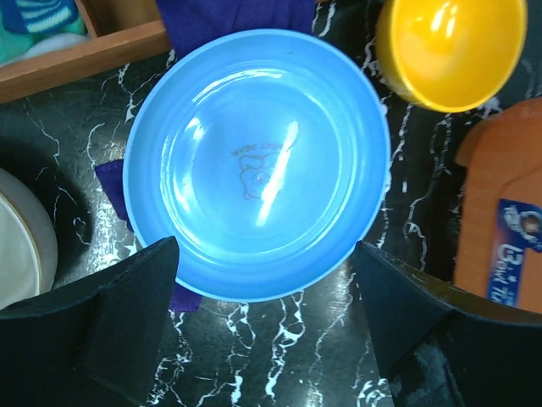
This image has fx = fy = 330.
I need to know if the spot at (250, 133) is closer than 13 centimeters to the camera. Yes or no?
no
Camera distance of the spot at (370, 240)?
approximately 31 centimeters
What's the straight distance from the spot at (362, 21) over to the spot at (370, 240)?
approximately 19 centimeters
